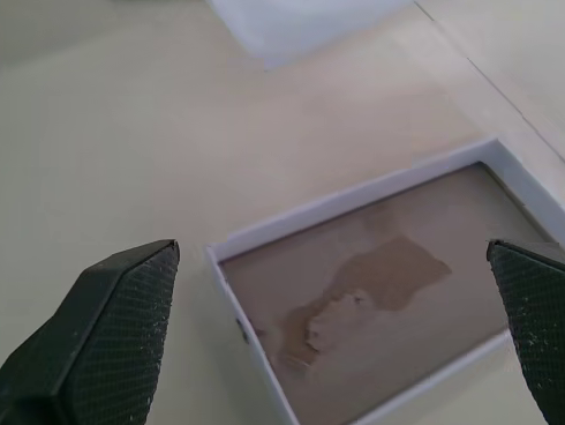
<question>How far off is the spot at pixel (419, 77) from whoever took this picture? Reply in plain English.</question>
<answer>Depth: 31.8 centimeters.</answer>
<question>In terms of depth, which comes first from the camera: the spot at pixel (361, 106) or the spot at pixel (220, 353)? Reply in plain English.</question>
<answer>The spot at pixel (220, 353) is closer.</answer>
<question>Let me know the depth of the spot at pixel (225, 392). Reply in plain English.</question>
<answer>17.7 centimeters from the camera.</answer>
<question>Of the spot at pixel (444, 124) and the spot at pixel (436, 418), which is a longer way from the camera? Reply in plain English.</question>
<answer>Farther: the spot at pixel (444, 124)</answer>
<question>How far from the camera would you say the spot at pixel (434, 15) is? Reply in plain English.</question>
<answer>That's 37.0 centimeters.</answer>
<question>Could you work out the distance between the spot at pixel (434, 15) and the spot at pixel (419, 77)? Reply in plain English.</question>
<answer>Close to 8.9 centimeters.</answer>
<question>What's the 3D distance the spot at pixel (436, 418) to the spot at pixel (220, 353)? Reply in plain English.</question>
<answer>Around 9.1 centimeters, point to point.</answer>
